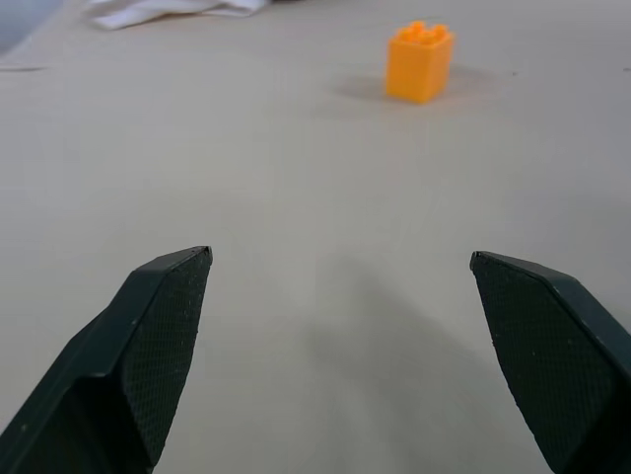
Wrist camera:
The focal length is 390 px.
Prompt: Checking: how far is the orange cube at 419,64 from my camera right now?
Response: 9.4 in

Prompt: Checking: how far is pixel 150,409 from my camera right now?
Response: 2.6 in

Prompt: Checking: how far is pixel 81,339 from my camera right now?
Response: 2.4 in

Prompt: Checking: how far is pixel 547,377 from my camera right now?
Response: 2.8 in

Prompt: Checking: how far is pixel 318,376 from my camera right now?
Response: 4.5 in

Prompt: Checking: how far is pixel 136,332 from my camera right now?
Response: 2.4 in

